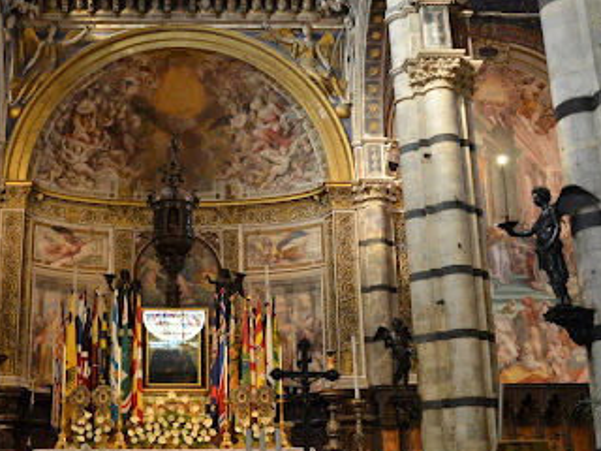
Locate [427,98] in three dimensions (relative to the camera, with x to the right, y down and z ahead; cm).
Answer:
(189, -192, 1435)

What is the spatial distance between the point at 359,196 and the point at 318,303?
2.63 meters

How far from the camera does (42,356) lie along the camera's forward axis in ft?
65.7

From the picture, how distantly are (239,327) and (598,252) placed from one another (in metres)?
10.6

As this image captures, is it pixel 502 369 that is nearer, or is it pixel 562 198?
pixel 562 198

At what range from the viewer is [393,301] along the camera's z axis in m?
20.3

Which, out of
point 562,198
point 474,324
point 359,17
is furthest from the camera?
point 359,17

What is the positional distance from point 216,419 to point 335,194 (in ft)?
21.0

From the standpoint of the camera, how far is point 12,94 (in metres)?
20.6

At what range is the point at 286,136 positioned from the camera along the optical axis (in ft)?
73.4

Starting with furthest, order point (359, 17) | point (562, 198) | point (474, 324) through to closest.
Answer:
point (359, 17) > point (474, 324) > point (562, 198)

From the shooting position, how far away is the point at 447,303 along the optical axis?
43.7ft

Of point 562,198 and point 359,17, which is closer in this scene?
point 562,198

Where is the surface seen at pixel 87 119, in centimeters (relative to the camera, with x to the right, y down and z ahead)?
(-507, -253, 2174)

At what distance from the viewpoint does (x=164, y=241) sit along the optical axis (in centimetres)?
1824

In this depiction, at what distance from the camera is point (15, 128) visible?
67.0 ft

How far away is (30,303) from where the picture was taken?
2018 centimetres

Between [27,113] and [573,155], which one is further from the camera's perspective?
[27,113]

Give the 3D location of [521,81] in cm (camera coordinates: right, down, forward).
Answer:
(527, -347, 2317)

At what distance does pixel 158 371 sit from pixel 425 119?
8.14 metres

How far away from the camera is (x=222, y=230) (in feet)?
72.9

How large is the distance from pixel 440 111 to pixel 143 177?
1018 centimetres

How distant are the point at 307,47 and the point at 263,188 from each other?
3484 mm
